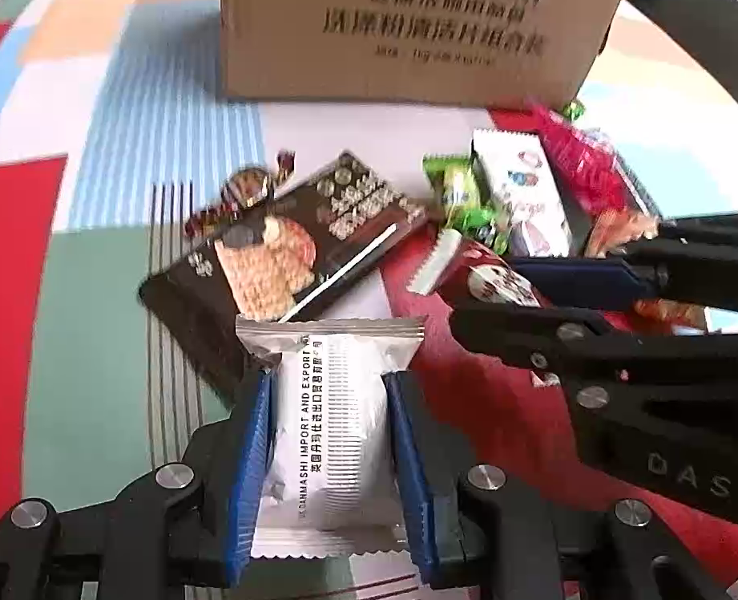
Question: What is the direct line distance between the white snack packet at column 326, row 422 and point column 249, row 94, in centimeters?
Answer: Looks like 21.1 cm.

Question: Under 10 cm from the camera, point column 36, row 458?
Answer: No.

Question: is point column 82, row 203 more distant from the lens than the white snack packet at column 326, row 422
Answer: Yes.

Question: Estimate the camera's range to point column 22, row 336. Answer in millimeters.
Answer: Around 161 mm.

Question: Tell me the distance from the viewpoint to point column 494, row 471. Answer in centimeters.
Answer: Close to 8.0 cm.

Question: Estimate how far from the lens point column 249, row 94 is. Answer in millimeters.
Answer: I'd estimate 250 mm.

